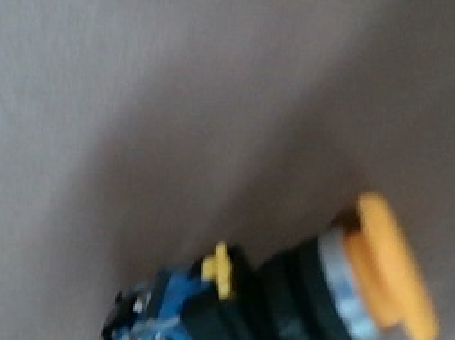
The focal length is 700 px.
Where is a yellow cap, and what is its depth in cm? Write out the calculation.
Pixel: (380, 256)
Edges: (358, 287), (414, 263)
Span in the image = √((414 − 358)² + (287 − 263)²) = 61 px
Physical span ≈ 1.4 cm
Depth = focal length × physical span / span in the image = 700 × 1.4 / 61 = 16.1 cm
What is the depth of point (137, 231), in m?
0.18
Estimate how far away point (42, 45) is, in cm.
16.7
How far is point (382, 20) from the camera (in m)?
0.16
